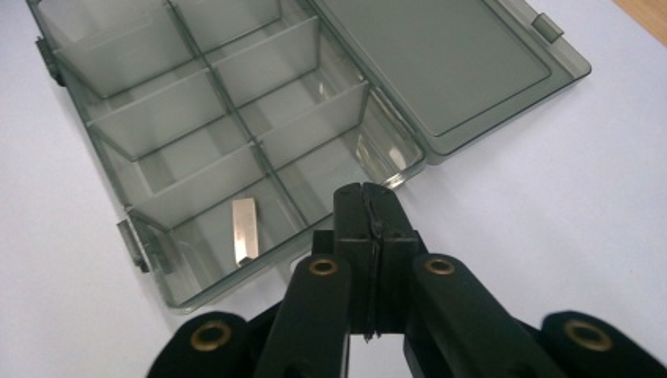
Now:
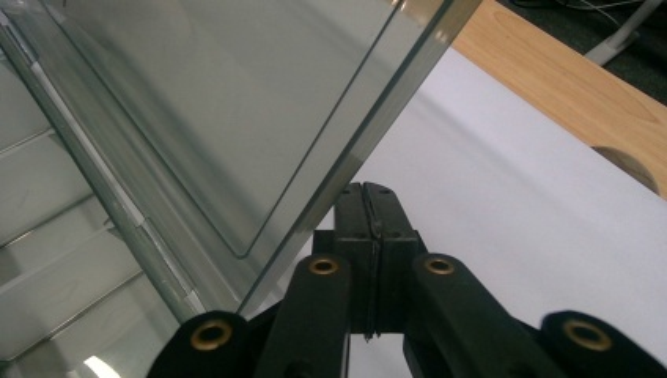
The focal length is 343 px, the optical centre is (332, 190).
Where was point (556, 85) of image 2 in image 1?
out of view
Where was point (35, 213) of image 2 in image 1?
[275, 79]
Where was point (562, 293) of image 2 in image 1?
[658, 185]
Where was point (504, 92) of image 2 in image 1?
[634, 25]
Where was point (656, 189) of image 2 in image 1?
out of view
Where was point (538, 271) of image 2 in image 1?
[641, 168]
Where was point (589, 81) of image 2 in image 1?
out of view
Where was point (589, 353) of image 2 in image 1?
on the gripper
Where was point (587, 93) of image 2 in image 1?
out of view
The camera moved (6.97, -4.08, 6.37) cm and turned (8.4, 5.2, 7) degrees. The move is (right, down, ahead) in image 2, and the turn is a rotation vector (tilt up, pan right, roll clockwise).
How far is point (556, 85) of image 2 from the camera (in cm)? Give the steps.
In image 1: out of view, so can't triangulate
Depth ≈ 23.8 cm
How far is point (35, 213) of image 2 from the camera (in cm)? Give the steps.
In image 1: (275, 79)
Lens distortion: small
Without the rotation = (275, 79) rotated by (-8.4, -5.2, -7) degrees = (235, 140)
Parallax in x = 235 − 35 = 200 px
Pixels from centre = 235 − 332 = -97 px
Depth = (focal length × move right − pixels from centre × move ahead) ÷ parallax = (343 × 6.97 − (-97) × 6.37) ÷ 200 = (2390.71 − (-617.89)) ÷ 200 = 3008.6 ÷ 200 = 15.0 cm
